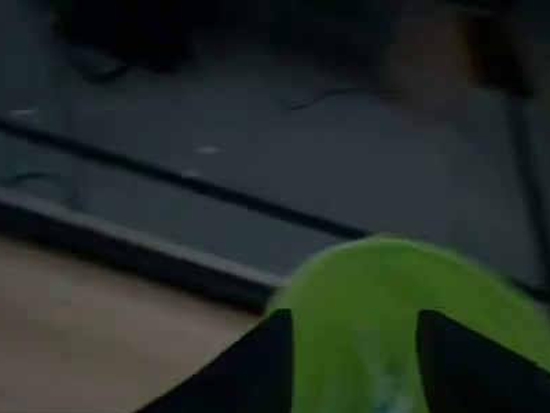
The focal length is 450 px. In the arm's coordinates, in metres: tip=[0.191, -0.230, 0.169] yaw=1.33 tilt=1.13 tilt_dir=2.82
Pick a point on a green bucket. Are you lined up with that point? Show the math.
Green bucket: at (355, 295)
Going straight down, the gripper lands: below the image
Gap right in the image: about 0.029 m
Gap up in the image: about 0.095 m
Image right, in the arm's axes = (cos(yaw), sin(yaw)) = (cos(1.33), sin(1.33)) = (0.238, 0.971)
Image up, in the arm's axes = (-sin(yaw), cos(yaw)) = (-0.971, 0.238)
Move = gap right * image right + gap up * image up = 0.029 * (0.238, 0.971) + 0.095 * (-0.971, 0.238) = (-0.085, 0.051) m
Target = tip + move = (0.191, -0.230) + (-0.085, 0.051) = (0.106, -0.179) m
Distance to move = sqrt((-0.085)^2 + 0.051^2) = 0.099 m
Lined up (within 0.02 m)? 0.099 >= 0.02, so no
